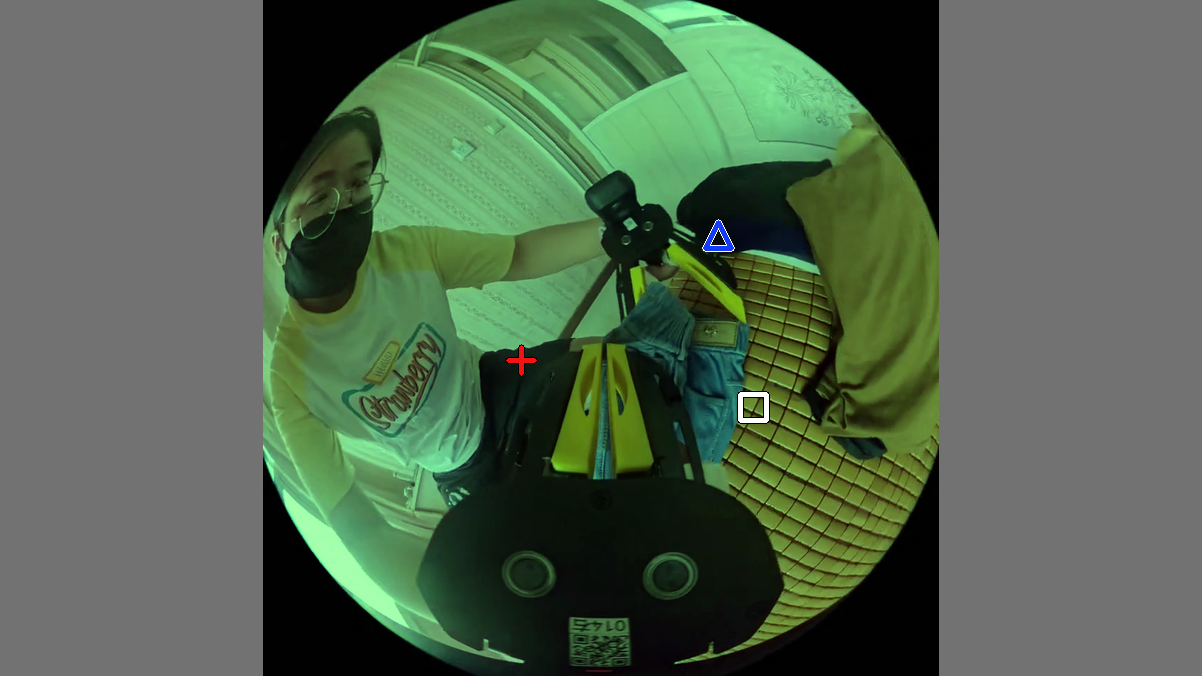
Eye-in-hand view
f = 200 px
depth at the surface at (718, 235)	12.3 in
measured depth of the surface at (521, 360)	17.0 in
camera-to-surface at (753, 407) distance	8.6 in
